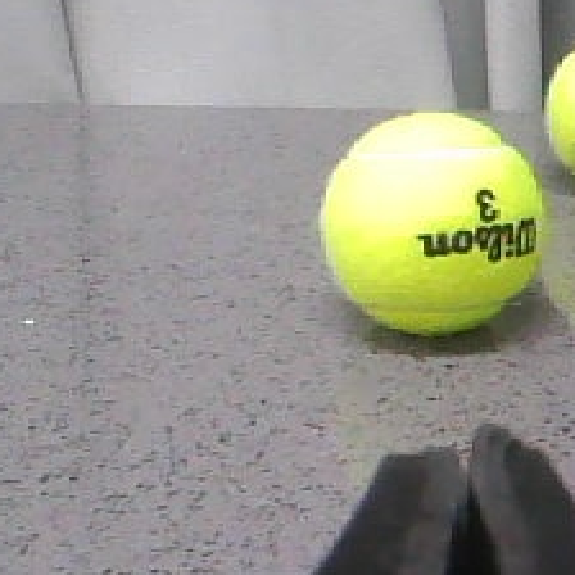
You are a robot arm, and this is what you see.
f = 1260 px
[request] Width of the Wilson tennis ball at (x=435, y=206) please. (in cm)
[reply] 6.6 centimeters
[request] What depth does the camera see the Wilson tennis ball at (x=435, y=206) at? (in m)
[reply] 0.356 meters
